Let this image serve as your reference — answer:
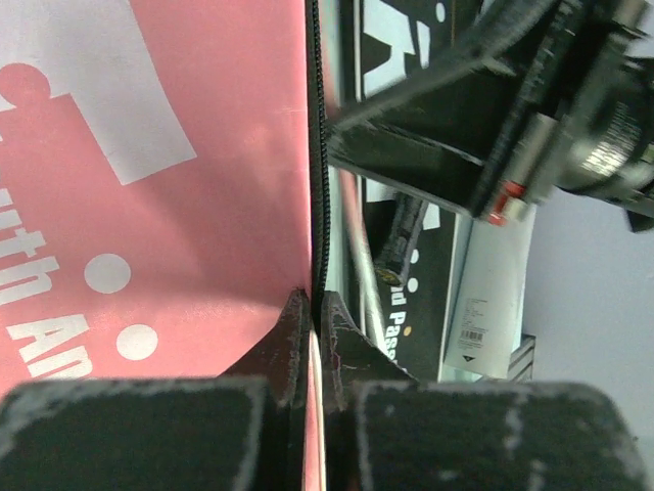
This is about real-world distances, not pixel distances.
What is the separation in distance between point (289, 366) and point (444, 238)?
342 mm

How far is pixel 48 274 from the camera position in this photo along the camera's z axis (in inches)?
6.39

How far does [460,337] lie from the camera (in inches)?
18.35

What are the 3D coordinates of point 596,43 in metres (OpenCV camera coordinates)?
(0.103, -0.078, 0.168)

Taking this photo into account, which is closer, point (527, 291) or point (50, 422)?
point (50, 422)

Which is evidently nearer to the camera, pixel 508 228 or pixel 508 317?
pixel 508 317

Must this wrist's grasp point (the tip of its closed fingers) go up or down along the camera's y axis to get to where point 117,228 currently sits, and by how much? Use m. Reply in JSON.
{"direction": "up", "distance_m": 0.025}

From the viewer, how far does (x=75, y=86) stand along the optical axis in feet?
0.530

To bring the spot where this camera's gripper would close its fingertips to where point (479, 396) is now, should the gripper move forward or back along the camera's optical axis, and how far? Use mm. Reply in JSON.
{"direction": "back", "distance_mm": 116}

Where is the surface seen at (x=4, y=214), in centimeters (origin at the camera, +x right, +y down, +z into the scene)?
(-11.5, -1.1, 15.4)

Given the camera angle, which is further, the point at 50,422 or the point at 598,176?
the point at 598,176

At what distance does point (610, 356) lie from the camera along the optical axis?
0.728m

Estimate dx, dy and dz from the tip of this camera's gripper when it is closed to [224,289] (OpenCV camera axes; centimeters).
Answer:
(-3.9, 0.0, 3.2)

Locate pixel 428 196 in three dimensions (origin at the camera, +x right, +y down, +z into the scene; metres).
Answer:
(0.046, -0.022, 0.201)

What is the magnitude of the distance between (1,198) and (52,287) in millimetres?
36

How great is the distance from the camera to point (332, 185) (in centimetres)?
30.0

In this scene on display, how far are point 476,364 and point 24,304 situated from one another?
1.333 feet

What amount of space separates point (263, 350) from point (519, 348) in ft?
2.420

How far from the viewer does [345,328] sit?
105mm

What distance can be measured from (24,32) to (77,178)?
5.2 cm

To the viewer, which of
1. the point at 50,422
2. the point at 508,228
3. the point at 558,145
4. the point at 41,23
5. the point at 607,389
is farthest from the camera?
the point at 607,389

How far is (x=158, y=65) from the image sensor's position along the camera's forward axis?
0.572 feet

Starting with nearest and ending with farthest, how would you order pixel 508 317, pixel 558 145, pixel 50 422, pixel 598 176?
pixel 50 422, pixel 558 145, pixel 598 176, pixel 508 317

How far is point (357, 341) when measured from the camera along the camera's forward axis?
0.097 meters

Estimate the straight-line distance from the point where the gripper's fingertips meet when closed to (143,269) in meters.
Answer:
0.078

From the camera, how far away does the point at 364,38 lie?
12.02 inches

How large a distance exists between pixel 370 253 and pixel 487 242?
23.6 cm
